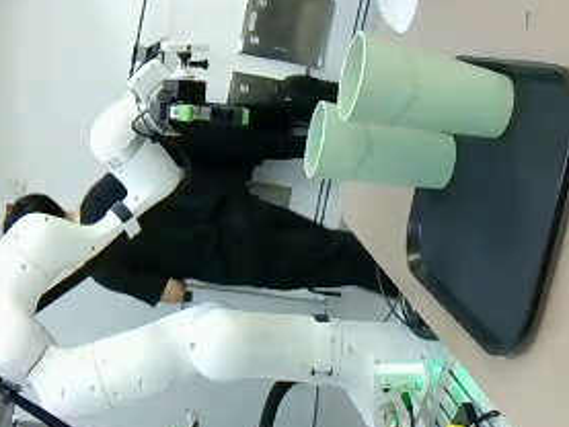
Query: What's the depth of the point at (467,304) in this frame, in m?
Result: roughly 0.73 m
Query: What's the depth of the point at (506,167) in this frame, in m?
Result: roughly 0.69 m
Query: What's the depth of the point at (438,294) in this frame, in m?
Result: roughly 0.78 m
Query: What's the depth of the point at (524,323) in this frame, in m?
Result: roughly 0.59 m
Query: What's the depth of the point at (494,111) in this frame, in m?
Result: roughly 0.69 m
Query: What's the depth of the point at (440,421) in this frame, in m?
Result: roughly 1.10 m
